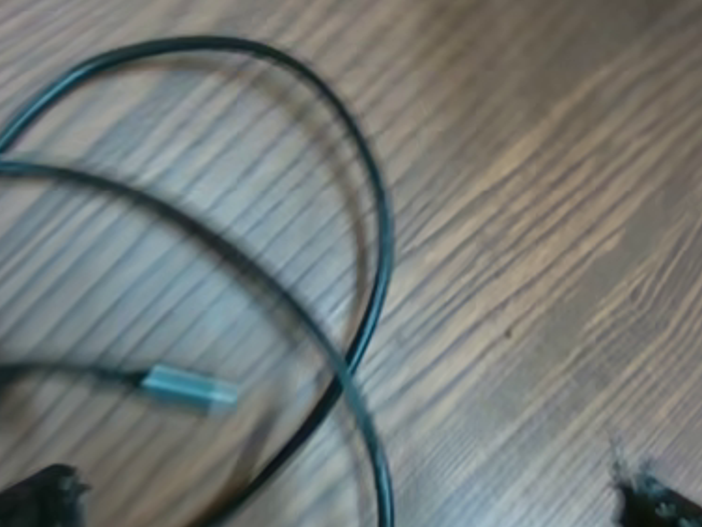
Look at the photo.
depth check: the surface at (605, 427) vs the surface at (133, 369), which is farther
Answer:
the surface at (605, 427)
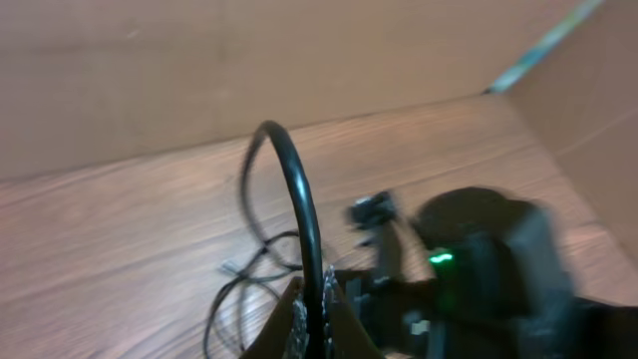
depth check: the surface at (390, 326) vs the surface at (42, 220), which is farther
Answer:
the surface at (42, 220)
